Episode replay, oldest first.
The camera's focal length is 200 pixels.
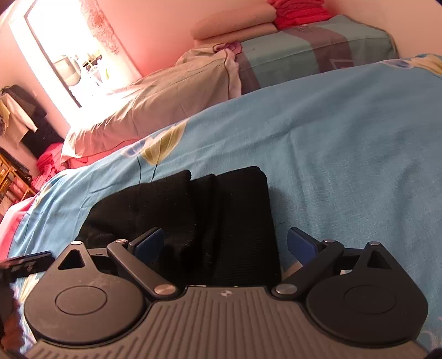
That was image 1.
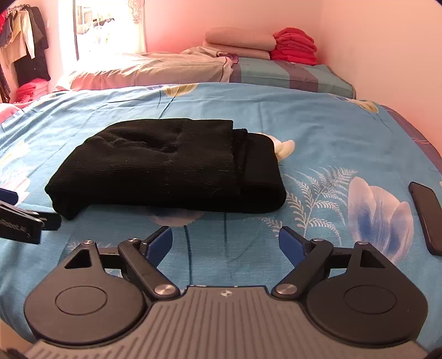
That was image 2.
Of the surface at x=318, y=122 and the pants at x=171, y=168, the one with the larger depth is the surface at x=318, y=122.
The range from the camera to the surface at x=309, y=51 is 118.4 centimetres.
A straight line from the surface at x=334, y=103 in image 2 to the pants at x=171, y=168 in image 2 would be 53.5 centimetres long.
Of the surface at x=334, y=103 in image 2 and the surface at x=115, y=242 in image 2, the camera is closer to the surface at x=115, y=242 in image 2.
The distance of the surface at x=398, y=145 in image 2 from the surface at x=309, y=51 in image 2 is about 118.6 centimetres.
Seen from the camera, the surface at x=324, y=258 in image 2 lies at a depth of 7.4 centimetres.
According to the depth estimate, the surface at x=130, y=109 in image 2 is 46.9 centimetres from the camera.
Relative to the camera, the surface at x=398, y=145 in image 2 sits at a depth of 36.6 centimetres.
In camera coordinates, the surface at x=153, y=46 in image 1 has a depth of 115.6 centimetres.
